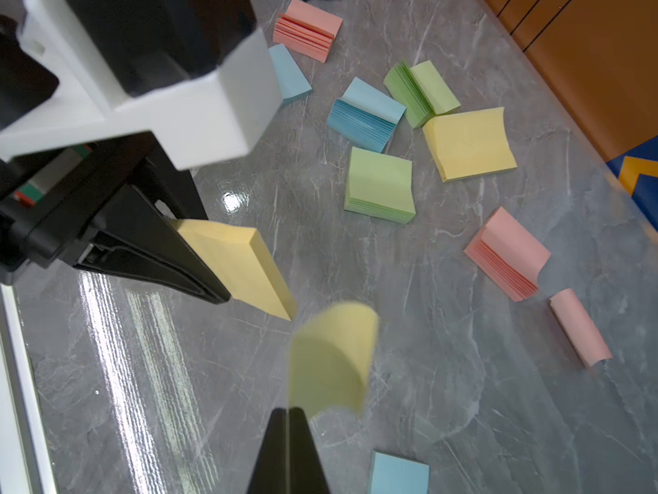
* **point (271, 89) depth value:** 3.4 inches
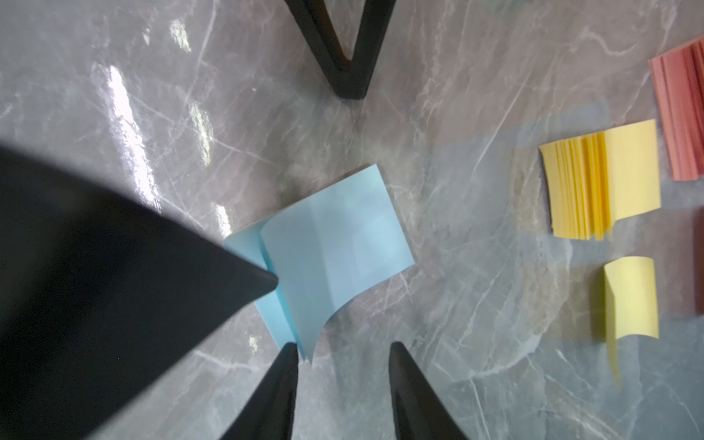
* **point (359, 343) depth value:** 5.3 inches
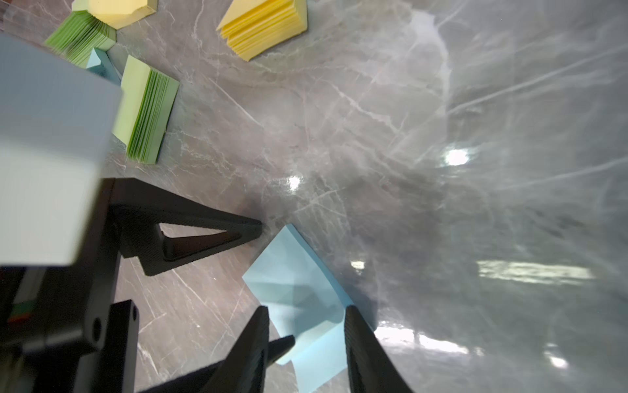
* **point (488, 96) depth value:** 3.9 inches
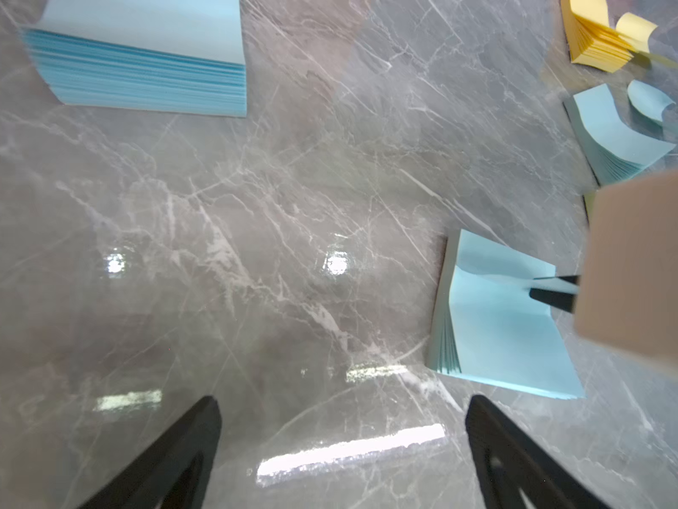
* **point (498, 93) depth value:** 8.2 inches
